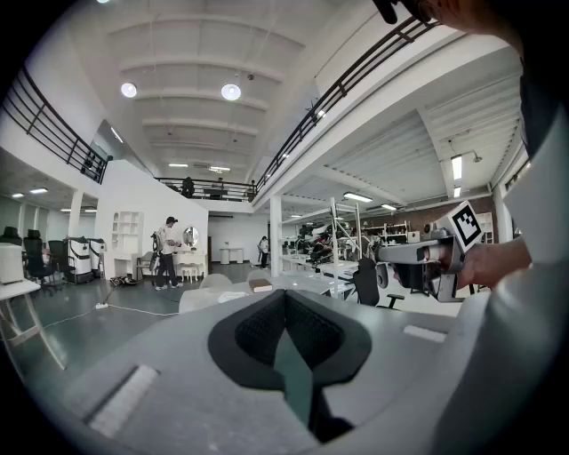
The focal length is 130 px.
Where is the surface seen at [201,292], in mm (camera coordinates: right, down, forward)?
(-672, 561, 933)

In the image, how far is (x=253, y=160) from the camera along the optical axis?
261.88 inches

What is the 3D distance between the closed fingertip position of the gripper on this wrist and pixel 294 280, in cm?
136.6

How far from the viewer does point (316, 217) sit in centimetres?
264.5

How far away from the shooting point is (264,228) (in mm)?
6965

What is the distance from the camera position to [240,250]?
635.9 cm

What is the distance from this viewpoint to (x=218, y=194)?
18.772 feet

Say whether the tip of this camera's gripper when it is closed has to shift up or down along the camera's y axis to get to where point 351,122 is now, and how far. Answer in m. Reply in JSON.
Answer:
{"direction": "up", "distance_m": 1.392}

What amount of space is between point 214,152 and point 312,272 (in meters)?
8.08

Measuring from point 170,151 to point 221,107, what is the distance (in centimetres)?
433.0

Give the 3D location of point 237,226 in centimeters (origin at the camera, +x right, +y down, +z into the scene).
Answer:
(-226.1, 6.9, 647.4)

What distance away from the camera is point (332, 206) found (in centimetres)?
183.3

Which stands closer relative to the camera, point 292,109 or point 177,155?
point 292,109

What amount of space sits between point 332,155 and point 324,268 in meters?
1.78

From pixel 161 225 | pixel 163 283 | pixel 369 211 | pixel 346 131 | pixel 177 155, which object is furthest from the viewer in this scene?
pixel 177 155

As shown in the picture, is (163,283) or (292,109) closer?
(163,283)

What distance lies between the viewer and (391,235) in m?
5.06

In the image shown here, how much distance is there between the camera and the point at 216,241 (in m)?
6.07

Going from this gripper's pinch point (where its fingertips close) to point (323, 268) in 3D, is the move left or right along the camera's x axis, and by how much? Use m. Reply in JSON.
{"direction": "right", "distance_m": 0.591}

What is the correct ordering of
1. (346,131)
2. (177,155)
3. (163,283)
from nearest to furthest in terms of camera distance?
(346,131) < (163,283) < (177,155)

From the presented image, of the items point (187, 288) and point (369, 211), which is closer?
point (187, 288)

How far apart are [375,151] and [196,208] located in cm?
478.8

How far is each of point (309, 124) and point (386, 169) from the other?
2088mm

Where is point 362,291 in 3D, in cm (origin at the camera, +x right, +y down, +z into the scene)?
(99.9, 84.0, 145.0)

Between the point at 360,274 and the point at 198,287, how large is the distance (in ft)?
11.47

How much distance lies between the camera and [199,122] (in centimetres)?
454.7

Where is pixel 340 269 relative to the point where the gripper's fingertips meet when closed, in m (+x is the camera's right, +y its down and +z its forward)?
(0.800, 0.588, 1.660)
